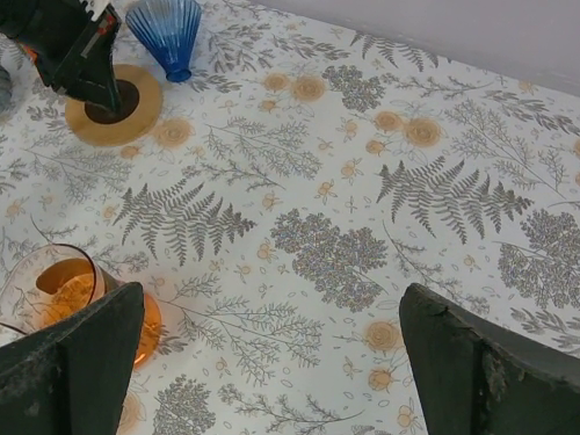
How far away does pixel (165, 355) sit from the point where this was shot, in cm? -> About 42.2 cm.
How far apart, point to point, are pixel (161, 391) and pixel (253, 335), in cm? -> About 9.8 cm.
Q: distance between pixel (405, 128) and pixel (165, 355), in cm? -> About 35.7 cm.
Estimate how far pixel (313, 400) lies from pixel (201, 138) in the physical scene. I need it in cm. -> About 31.9 cm.
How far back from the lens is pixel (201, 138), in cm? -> About 53.9 cm.
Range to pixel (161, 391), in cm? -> About 40.7 cm.
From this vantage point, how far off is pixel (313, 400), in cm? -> About 39.6 cm.
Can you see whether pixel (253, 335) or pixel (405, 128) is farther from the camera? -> Pixel (405, 128).
